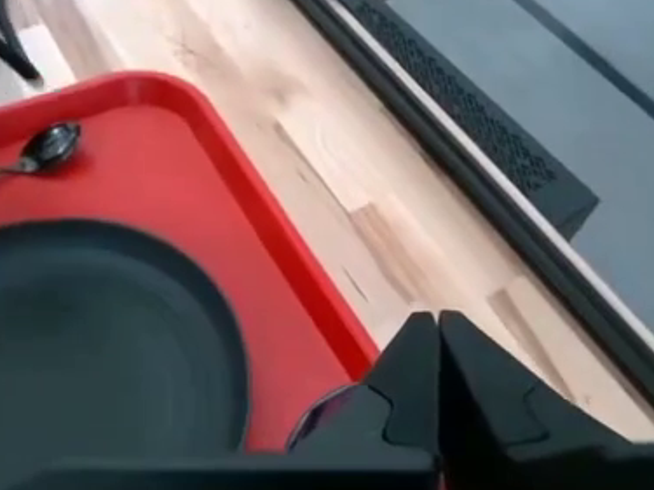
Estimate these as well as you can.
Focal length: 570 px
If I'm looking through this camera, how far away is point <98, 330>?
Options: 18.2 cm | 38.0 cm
38.0 cm
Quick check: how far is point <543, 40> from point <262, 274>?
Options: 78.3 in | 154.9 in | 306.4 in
78.3 in
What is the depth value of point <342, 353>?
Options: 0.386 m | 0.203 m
0.386 m
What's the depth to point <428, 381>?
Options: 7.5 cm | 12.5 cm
7.5 cm
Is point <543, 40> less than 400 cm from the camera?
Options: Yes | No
Yes
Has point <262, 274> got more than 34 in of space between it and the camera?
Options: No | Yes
No
